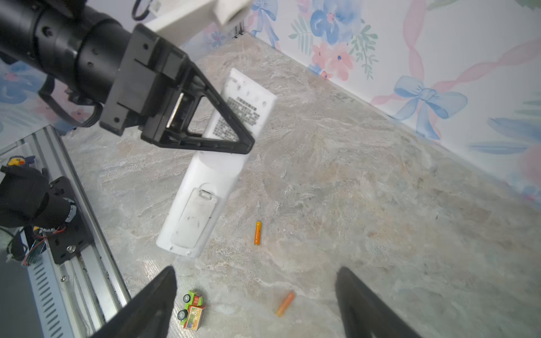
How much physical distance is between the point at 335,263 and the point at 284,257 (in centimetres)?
9.7

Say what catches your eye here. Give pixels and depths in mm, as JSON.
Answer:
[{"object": "remote control", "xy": [204, 176], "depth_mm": 181}, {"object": "grey printed block", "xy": [249, 114], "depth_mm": 174}]

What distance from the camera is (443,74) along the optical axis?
416 millimetres

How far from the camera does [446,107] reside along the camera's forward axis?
0.444 m

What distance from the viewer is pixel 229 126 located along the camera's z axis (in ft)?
0.568

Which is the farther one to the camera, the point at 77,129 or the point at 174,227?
the point at 77,129

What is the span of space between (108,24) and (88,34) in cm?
1.8

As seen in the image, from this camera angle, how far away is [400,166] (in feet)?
1.486

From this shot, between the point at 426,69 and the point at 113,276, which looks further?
the point at 426,69

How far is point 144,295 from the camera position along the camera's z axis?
0.220 ft

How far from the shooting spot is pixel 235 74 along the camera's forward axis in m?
0.165

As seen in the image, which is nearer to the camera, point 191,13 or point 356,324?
point 356,324

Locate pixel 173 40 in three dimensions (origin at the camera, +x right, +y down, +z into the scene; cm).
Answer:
(-6.6, -9.6, 15.2)

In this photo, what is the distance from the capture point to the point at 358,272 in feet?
1.161

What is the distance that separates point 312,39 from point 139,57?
2.054 ft

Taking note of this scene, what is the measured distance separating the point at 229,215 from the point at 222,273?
0.107 m

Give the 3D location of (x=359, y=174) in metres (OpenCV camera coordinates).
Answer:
(0.245, 0.012, 0.447)

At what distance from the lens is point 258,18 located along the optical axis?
0.704 metres
